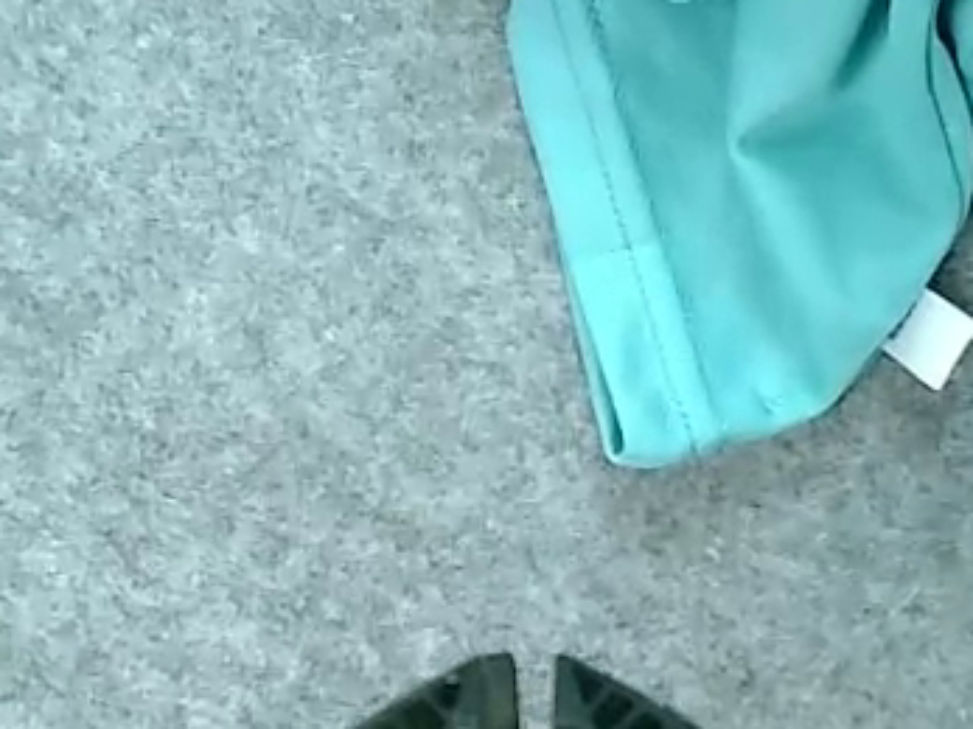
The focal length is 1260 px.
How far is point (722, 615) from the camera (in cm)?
24.6
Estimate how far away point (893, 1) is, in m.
0.193
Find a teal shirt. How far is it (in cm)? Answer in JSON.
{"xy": [780, 4], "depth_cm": 20.0}
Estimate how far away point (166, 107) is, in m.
0.245
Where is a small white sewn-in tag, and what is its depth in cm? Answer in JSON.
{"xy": [932, 340], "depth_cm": 22.0}
